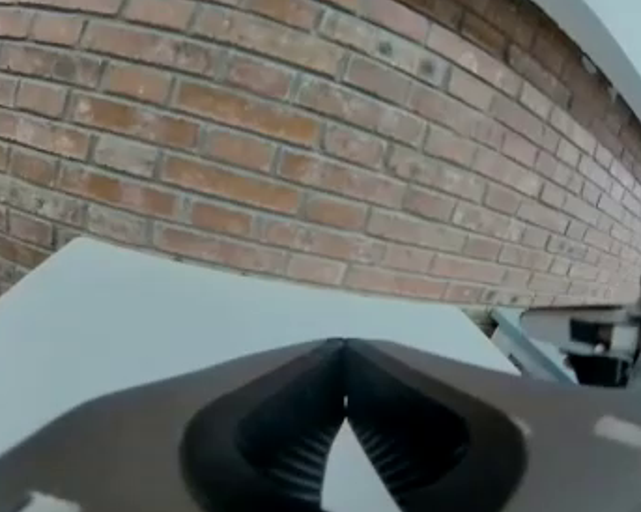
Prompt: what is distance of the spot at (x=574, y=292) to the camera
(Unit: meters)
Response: I'd estimate 0.746 m.

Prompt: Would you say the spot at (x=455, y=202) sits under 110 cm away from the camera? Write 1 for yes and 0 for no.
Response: 1

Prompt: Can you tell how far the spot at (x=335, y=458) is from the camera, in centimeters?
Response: I'd say 25.3 cm.

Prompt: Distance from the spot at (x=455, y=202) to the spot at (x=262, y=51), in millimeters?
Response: Straight line: 438 mm.

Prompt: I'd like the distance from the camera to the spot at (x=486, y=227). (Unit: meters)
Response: Its depth is about 0.548 m.

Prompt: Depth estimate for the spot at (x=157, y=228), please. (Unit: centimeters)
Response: Depth: 43.7 cm.

